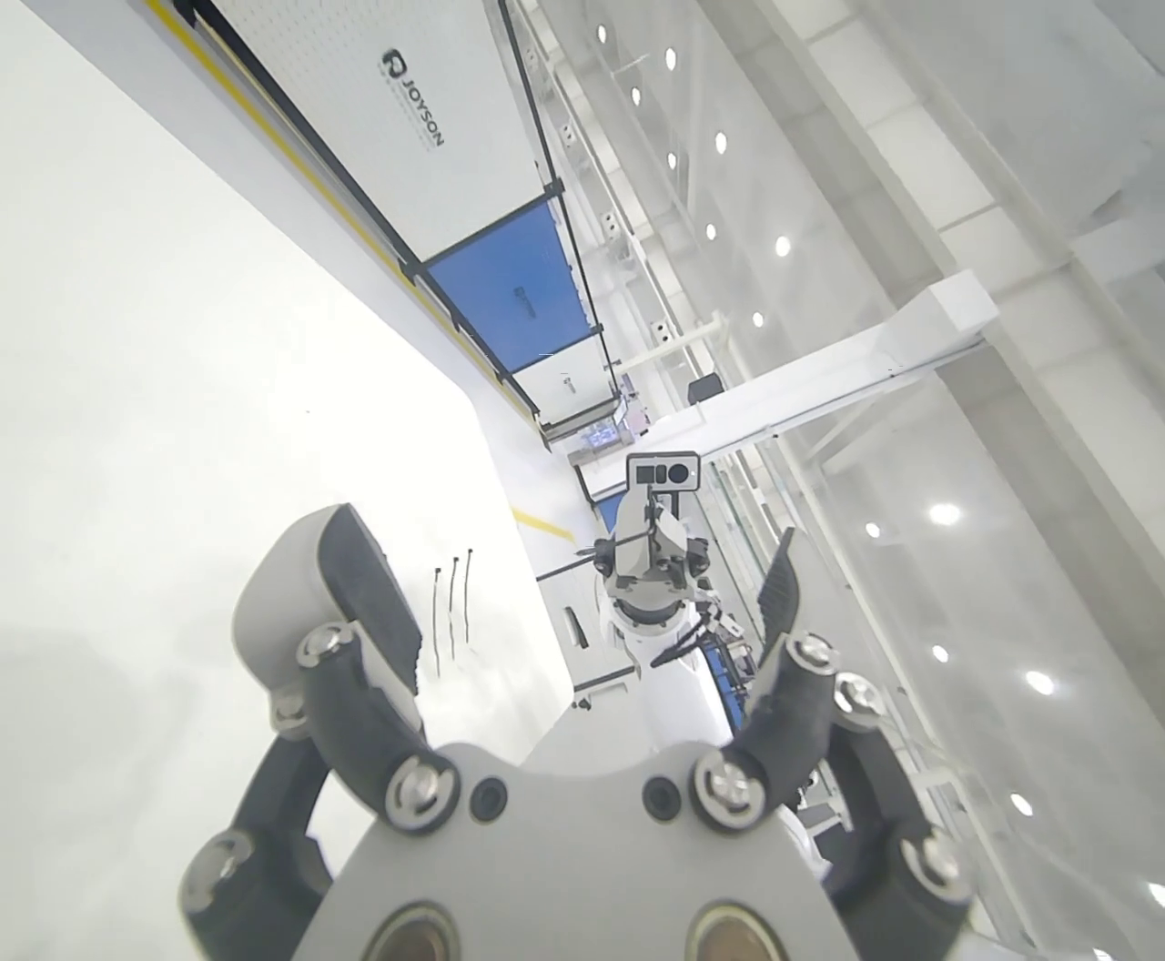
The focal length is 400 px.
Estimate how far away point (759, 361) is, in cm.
449.5
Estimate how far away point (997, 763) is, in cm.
346.2
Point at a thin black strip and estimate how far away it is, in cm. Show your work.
Location: (556, 188)
Opposite edges: (419, 268), (562, 184)
Apparent size = √((562 - 419)² + (268 - 184)²) = 166 px
Physical size ≈ 74.9 cm
Depth = focal length · physical size / apparent size = 400 · 74.9 / 166 = 180.5 cm
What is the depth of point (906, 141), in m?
2.67
